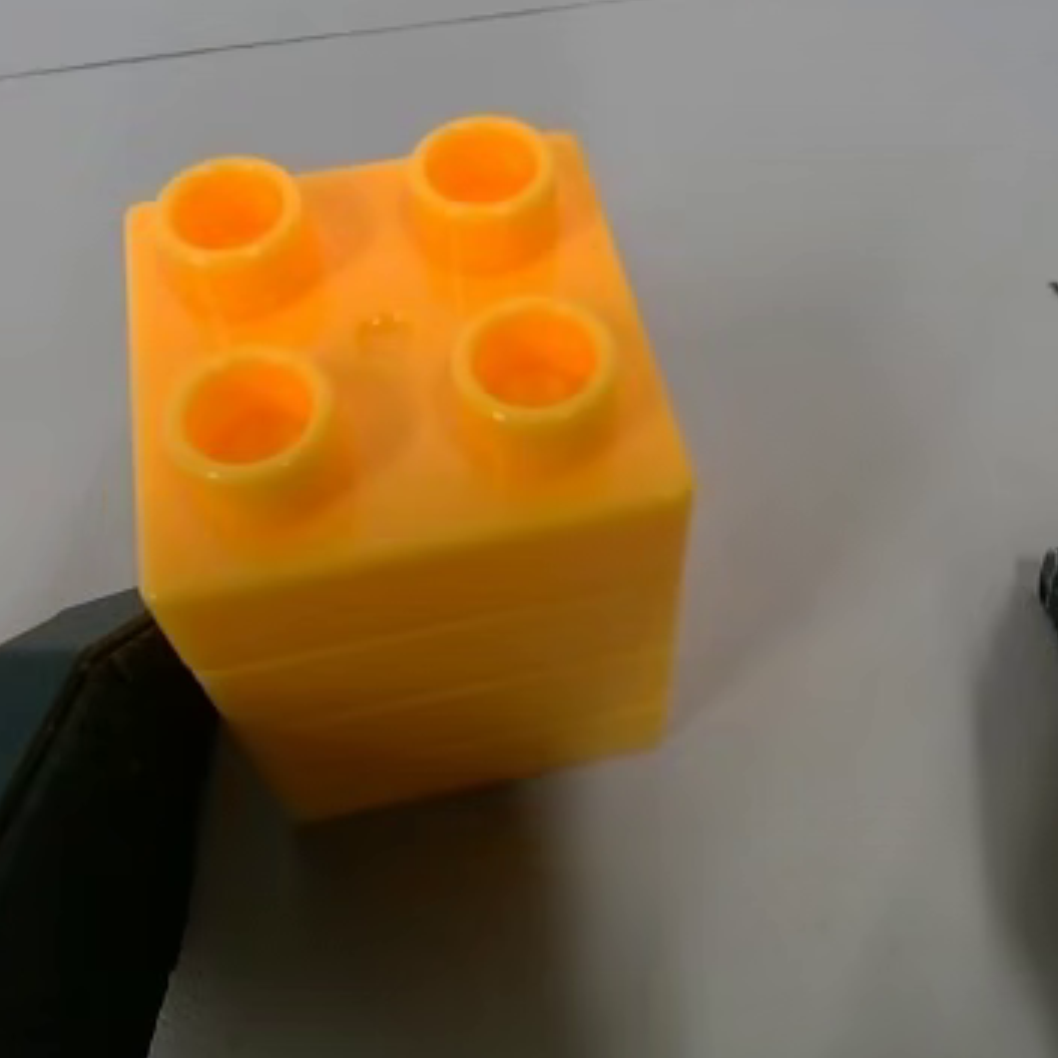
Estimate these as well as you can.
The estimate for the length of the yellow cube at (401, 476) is 1.8 in.
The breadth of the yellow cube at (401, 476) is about 1.2 in.
